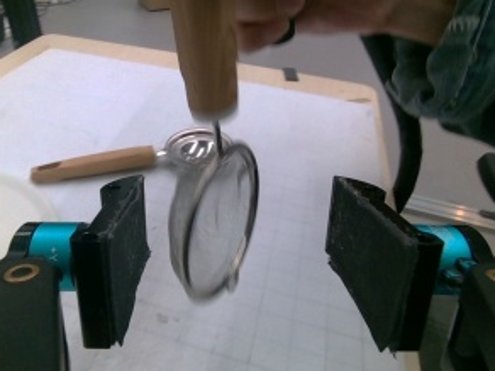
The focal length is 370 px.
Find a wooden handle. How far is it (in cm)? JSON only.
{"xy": [138, 156], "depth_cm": 36.1}
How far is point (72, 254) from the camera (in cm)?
7.3
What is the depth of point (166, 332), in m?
0.247
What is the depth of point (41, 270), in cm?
6.6
